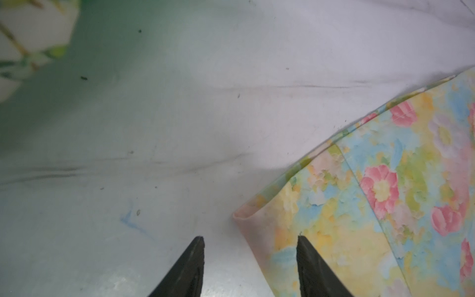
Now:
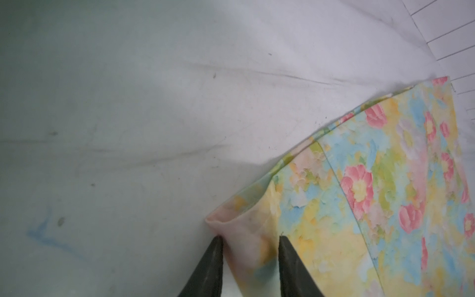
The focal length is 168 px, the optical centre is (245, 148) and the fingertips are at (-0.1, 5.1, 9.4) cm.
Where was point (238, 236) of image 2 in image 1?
[257, 228]
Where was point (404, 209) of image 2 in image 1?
[438, 210]
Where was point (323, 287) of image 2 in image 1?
[343, 279]
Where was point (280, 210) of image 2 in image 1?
[297, 207]
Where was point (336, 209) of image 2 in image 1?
[355, 208]
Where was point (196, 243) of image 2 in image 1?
[227, 232]
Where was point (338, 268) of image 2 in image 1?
[357, 263]
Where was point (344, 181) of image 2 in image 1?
[364, 181]
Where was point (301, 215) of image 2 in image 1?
[319, 213]
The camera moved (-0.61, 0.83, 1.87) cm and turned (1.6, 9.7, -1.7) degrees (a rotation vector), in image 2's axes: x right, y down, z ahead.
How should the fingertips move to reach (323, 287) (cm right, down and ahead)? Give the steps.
Same point in image 1: (343, 279)
Lens distortion: small
Without the rotation = (343, 279) rotated by (-1.6, -9.7, 1.7) degrees = (306, 278)
Disparity in x = 306 - 323 = -17 px
Pixels from centre = 306 - 245 = 61 px
Depth = (focal length * move right - pixels from centre * move ahead) / disparity = (168 * (-0.61) - 61 * 1.87) / (-17) = (-102.48 - 114.07) / (-17) = -216.55 / (-17) = 12.7 cm
Right of the camera: about 5.9 cm
Down from the camera: about 9.9 cm
Offset = (right, down, depth) - fingertips = (5.9, 9.9, 12.7) - (-0.1, 5.1, 9.4) = (6.0, 4.8, 3.3) cm
If I closed now, would that point be between the fingertips? no
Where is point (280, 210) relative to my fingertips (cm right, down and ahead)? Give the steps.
Same point in image 1: (297, 207)
Lens distortion: small
Without the rotation = (297, 207) rotated by (-1.6, -9.7, 1.7) degrees = (266, 211)
Disparity in x = 266 - 280 = -14 px
Pixels from centre = 266 - 245 = 21 px
Depth = (focal length * move right - pixels from centre * move ahead) / disparity = (168 * (-0.61) - 21 * 1.87) / (-14) = (-102.48 - 39.27) / (-14) = -141.75 / (-14) = 10.1 cm
Right of the camera: about 2.1 cm
Down from the camera: about 3.5 cm
Offset = (right, down, depth) - fingertips = (2.1, 3.5, 10.1) - (-0.1, 5.1, 9.4) = (2.2, -1.6, 0.7) cm
If I closed now, would that point be between the fingertips? maybe
